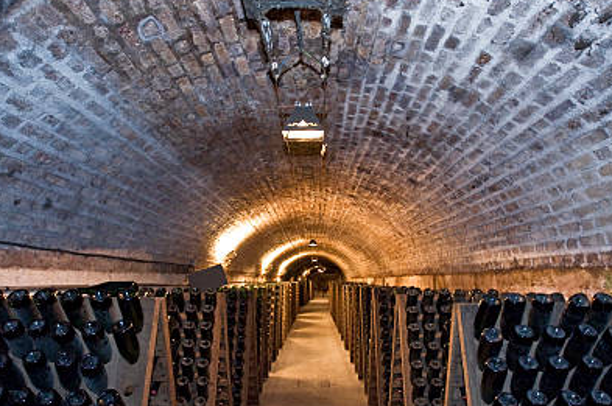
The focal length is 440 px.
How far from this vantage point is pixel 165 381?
2210mm

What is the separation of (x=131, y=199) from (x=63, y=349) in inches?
123

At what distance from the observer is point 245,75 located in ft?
11.6

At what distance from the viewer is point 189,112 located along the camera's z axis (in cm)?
390

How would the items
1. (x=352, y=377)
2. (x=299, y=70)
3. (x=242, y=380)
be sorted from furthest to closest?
(x=352, y=377) → (x=242, y=380) → (x=299, y=70)

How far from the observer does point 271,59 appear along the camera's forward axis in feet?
10.4

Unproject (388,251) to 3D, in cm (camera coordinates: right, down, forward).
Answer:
(189, 113, 986)

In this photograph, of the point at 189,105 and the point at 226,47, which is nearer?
the point at 226,47

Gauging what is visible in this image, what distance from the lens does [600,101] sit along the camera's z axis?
2739 mm

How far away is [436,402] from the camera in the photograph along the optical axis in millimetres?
3012

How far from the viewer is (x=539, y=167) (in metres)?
3.61

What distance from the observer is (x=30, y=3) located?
2330 mm

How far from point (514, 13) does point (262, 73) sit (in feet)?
5.96

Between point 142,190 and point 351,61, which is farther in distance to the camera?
point 142,190

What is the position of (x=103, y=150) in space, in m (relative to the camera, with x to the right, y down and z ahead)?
(-1.75, -0.44, 3.84)

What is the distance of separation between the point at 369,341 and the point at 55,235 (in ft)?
11.7

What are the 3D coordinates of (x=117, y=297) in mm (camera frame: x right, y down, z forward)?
(-904, 461, 2061)

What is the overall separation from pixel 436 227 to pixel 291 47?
4036mm

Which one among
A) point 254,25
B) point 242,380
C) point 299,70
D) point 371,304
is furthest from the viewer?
point 371,304

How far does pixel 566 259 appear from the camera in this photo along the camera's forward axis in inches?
150

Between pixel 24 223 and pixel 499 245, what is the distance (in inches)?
188

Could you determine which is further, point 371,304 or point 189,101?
point 371,304

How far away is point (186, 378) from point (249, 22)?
248cm
